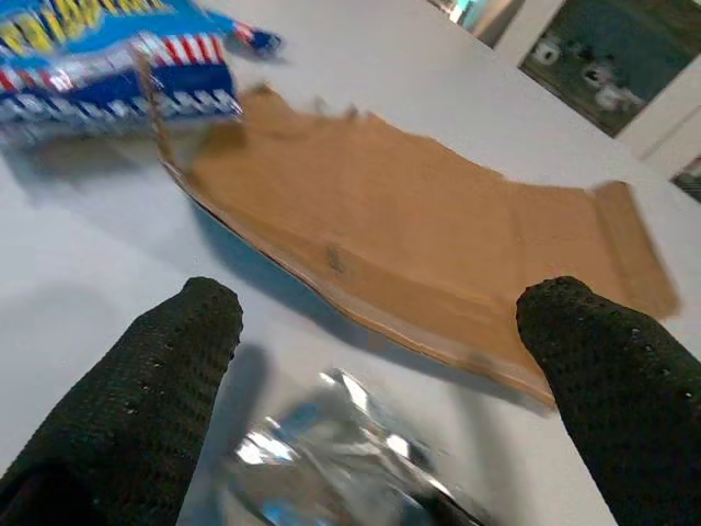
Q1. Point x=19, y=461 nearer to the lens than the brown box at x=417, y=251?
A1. yes

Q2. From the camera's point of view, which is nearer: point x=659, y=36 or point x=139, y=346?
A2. point x=139, y=346

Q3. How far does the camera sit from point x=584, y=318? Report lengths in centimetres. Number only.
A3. 7.9

